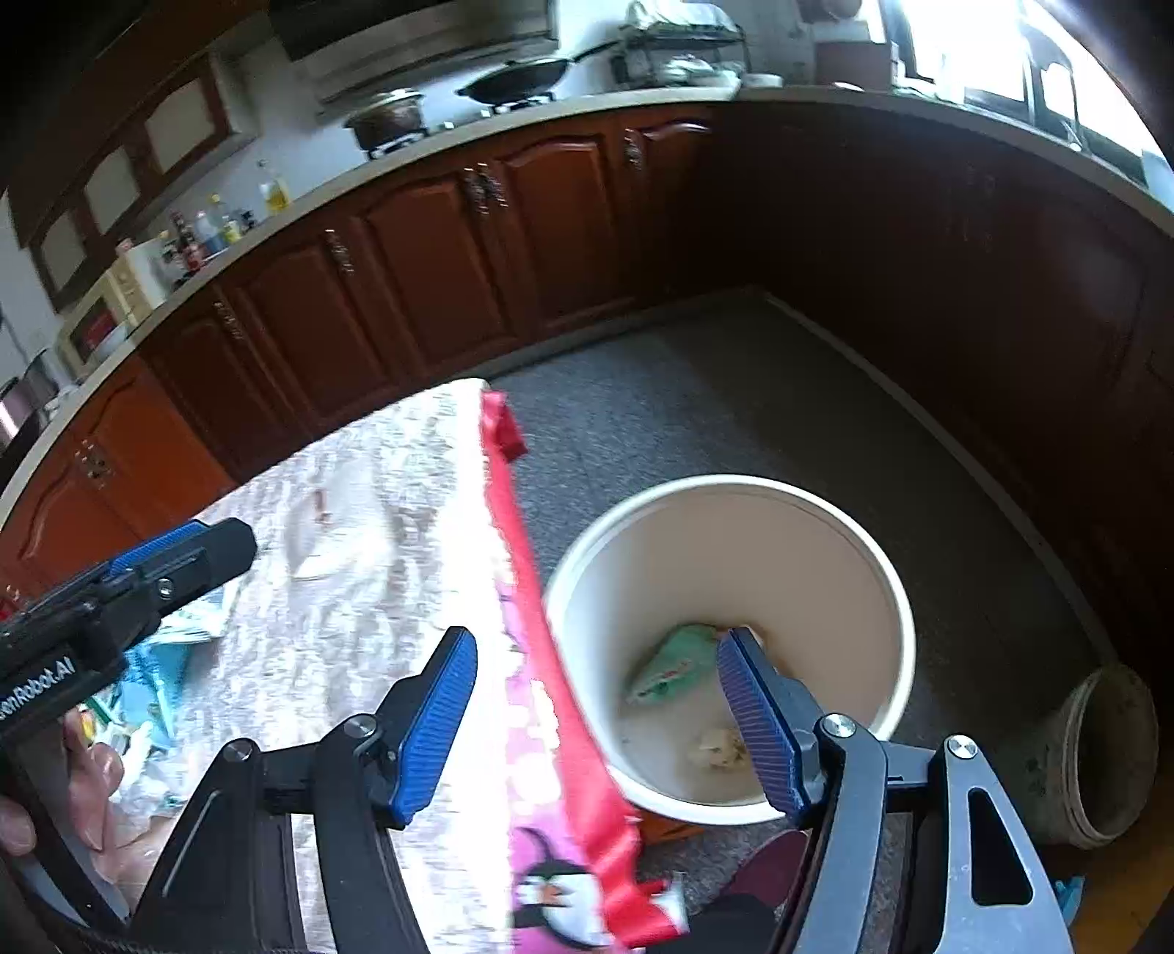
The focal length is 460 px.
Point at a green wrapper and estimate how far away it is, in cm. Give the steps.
Location: (672, 663)
Opposite edges: (638, 706), (717, 628)
Span in pixels = sqrt((717 - 638)^2 + (706 - 628)^2) = 111 px
Physical span ≈ 12.9 cm
Depth = focal length * physical span / span in pixels = 460 * 12.9 / 111 = 53.5 cm
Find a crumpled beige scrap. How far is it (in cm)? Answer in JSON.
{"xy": [723, 748], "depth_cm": 44.7}
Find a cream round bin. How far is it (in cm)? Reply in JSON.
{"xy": [864, 555], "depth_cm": 30.8}
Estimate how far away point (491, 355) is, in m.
1.339
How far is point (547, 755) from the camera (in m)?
0.180
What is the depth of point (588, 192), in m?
1.033
